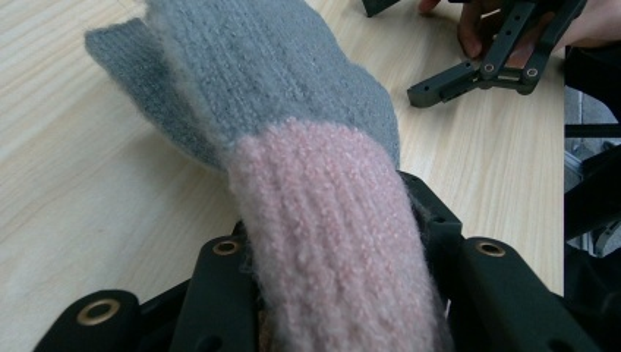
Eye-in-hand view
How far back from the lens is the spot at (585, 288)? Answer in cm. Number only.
30.7
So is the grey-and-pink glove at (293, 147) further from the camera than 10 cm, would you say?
No.
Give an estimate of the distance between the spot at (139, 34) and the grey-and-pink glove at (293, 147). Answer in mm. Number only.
77
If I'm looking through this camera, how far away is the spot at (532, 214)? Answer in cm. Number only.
21.3
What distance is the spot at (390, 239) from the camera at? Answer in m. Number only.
0.069
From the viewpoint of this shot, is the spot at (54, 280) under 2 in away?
No.
